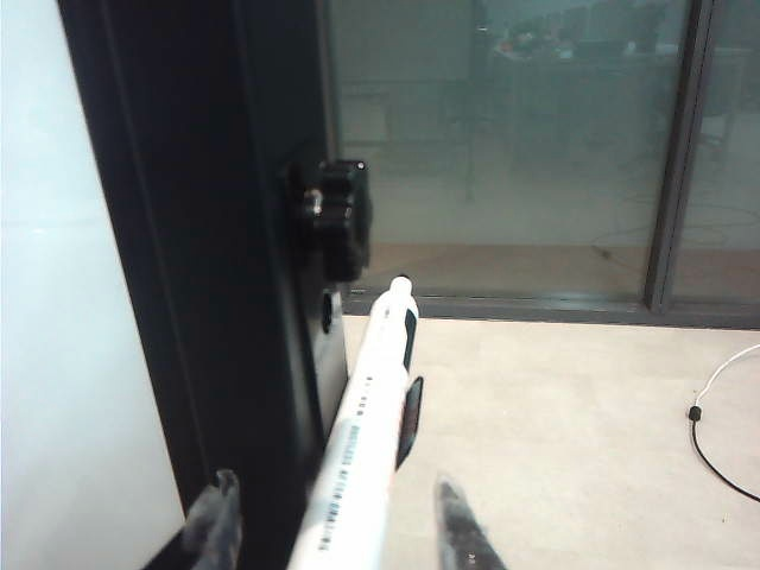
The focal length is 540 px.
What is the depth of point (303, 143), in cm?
9.5
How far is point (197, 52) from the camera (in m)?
0.075
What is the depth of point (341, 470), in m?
0.096
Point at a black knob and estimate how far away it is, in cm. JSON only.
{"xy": [336, 207], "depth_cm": 9.2}
